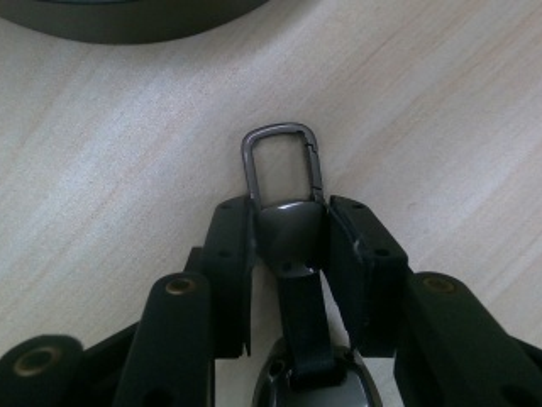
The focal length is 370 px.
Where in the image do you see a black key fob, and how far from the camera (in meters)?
(300, 255), 0.090 meters

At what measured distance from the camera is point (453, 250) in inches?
4.73

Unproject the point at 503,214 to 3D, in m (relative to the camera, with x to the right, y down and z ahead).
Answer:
(0.075, 0.004, 0.121)

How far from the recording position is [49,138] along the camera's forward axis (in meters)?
0.099

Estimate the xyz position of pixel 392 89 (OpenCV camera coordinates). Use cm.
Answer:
(3.6, -3.4, 11.0)

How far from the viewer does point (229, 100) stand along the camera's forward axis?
0.104 m

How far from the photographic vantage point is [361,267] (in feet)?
0.240

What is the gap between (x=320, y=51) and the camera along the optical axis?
0.347 ft

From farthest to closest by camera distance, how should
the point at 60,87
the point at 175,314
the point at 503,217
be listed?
the point at 503,217, the point at 60,87, the point at 175,314

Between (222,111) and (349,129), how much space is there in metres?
0.038

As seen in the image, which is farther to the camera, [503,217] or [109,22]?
[503,217]

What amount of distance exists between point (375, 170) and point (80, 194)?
87 mm

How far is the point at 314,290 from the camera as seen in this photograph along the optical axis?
0.088 m

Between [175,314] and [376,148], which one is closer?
[175,314]

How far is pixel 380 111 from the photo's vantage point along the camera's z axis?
0.111 m

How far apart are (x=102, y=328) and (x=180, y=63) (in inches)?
3.19

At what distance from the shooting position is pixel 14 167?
98 mm

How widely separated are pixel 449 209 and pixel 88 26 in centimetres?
11.3
